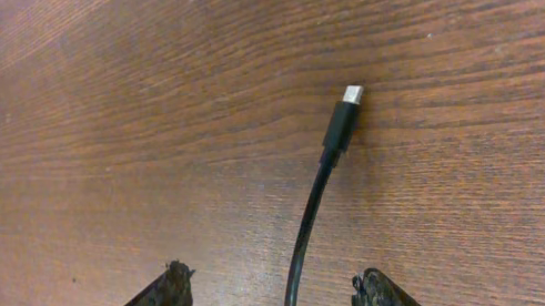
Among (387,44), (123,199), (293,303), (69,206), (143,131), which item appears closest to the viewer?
(387,44)

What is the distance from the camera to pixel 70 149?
28.4 centimetres

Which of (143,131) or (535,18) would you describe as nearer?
(535,18)

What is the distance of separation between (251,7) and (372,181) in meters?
0.093

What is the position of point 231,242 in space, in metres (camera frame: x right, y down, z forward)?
(-0.022, 0.048, 0.193)

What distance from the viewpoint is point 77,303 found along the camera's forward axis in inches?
12.65

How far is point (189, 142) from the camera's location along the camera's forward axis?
200 mm

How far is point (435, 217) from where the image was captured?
12.8 centimetres

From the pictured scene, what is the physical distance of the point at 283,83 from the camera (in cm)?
15.8

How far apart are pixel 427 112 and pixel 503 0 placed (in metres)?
0.040

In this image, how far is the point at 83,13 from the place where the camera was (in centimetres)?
24.4

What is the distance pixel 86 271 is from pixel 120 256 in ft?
0.204

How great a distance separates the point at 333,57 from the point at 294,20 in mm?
24

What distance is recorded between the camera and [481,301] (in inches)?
4.86

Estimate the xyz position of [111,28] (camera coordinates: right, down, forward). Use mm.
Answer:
(-101, -79, 228)

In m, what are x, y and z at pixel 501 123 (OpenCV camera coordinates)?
(0.073, -0.009, 0.112)

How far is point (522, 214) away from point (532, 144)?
0.074ft

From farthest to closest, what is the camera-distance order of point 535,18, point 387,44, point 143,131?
point 143,131 > point 387,44 > point 535,18

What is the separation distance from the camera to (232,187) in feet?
0.610

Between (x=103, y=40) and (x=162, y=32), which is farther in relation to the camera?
(x=103, y=40)

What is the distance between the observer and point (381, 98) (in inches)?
5.26

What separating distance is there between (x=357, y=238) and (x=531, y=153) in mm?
69

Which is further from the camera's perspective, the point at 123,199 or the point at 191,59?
the point at 123,199
